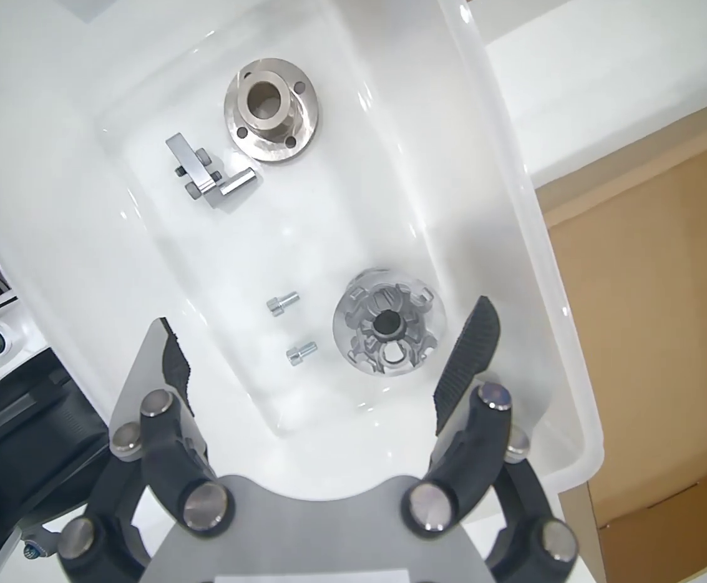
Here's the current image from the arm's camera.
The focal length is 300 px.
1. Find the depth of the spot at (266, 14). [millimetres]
Roughly 162 millimetres
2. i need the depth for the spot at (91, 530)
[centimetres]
Roughly 5.9 centimetres
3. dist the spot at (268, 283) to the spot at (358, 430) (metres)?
Roughly 0.137 metres
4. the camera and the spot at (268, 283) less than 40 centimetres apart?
Yes
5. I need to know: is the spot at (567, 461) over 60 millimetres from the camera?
Yes
